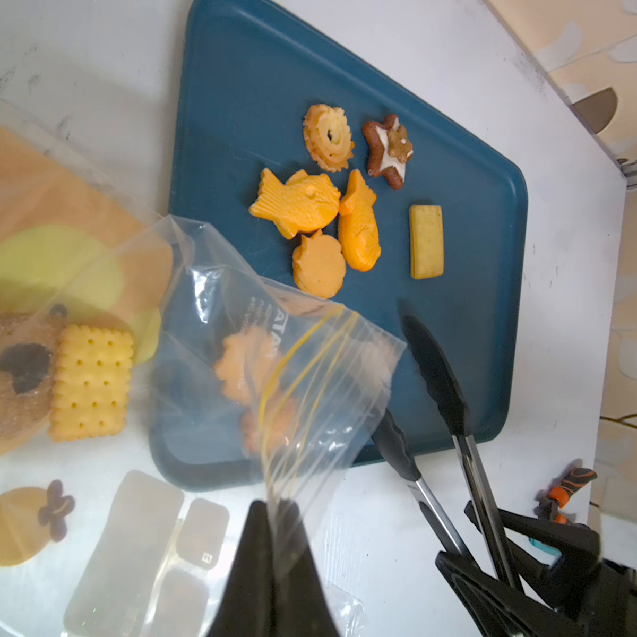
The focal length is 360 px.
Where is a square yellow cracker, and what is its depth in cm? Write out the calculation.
Position in the image: (93, 356)
Endpoints: (85, 437), (98, 328)
Span in pixels = sqrt((98 - 85)^2 + (437 - 328)^2) = 110 px
Real span: about 4.7 cm
Depth = focal length * real span / span in pixels = 360 * 4.7 / 110 = 15.4 cm
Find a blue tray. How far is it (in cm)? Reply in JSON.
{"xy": [263, 67], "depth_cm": 21.6}
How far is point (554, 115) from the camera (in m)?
0.435
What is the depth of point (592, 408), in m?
0.548
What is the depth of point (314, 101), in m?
0.237
